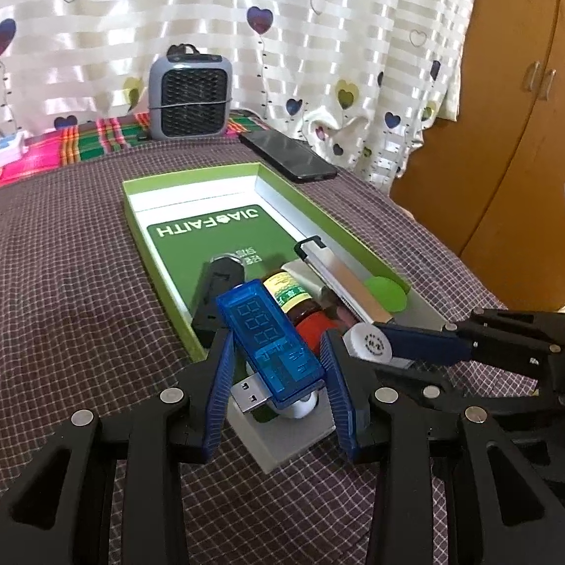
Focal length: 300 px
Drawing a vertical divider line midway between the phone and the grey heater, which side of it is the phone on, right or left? right
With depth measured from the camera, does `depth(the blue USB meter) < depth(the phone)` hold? yes
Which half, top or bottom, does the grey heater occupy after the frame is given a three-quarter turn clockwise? bottom
